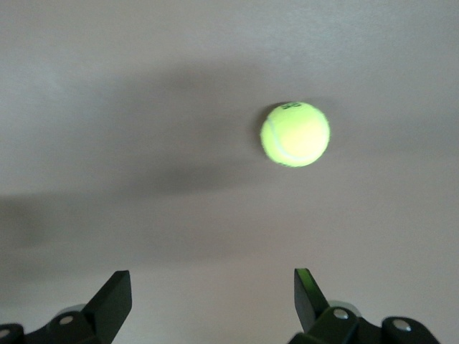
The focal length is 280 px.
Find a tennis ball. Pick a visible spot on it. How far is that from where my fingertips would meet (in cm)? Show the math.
Where the fingertips would meet: at (212, 274), depth ≈ 16.4 cm
Tennis ball: at (295, 129), depth ≈ 26.6 cm
Forward = object depth - fingertip depth = 26.6 - 16.4 = 10.2 cm
Right of the fingertips ≈ 7.3 cm
Down from the fingertips ≈ -10.2 cm
Straight-line distance = √(forward² + right² + down²) = √(10.2² + 7.3² + (-10.2)²) = 16.2 cm
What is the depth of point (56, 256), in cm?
41.5
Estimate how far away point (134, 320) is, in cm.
45.3
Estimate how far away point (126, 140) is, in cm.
33.7
